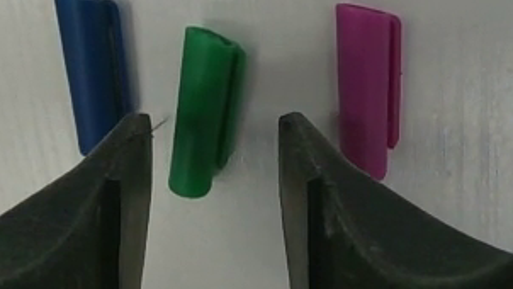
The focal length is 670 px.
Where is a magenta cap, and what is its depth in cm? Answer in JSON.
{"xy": [367, 31], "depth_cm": 14.5}
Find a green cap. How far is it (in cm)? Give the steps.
Position in the image: (213, 63)
Edge pixels: (176, 110), (237, 117)
Apparent size = √((237 − 176)² + (117 − 110)²) = 61 px
Real size ≈ 1.5 cm
Distance = focal length × real size ÷ apparent size = 670 × 1.5 ÷ 61 = 16.5 cm
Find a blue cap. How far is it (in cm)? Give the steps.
Position in the image: (89, 17)
Edge pixels: (66, 73), (125, 63)
Apparent size = √((125 − 66)² + (73 − 63)²) = 60 px
Real size ≈ 1.4 cm
Distance = focal length × real size ÷ apparent size = 670 × 1.4 ÷ 60 = 15.6 cm
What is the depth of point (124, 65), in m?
0.166
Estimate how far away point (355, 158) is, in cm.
15.5
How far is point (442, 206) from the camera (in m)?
0.162
